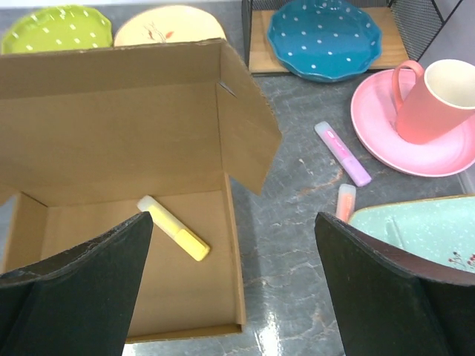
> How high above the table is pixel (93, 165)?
roughly 4.4 inches
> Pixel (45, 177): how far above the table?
roughly 3.8 inches
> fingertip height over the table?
roughly 9.7 inches
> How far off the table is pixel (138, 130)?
roughly 6.7 inches
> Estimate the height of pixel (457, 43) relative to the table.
roughly 2.1 inches
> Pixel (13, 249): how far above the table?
roughly 2.0 inches
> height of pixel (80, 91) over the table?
roughly 8.8 inches
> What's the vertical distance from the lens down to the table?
roughly 15.4 inches
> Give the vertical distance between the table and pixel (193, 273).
roughly 0.0 inches
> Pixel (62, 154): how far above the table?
roughly 5.5 inches
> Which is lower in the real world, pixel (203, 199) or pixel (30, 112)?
pixel (203, 199)
